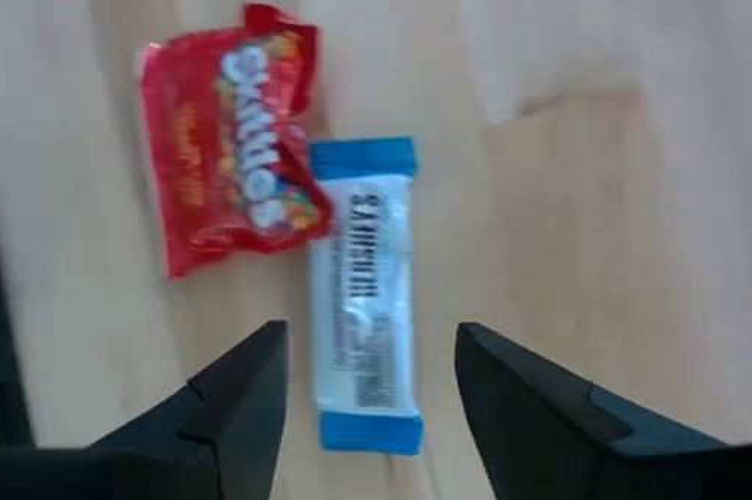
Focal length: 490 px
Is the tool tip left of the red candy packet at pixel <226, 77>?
No
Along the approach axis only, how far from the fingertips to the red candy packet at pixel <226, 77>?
Approx. 6.8 cm
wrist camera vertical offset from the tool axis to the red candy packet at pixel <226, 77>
Up: 5.8 cm
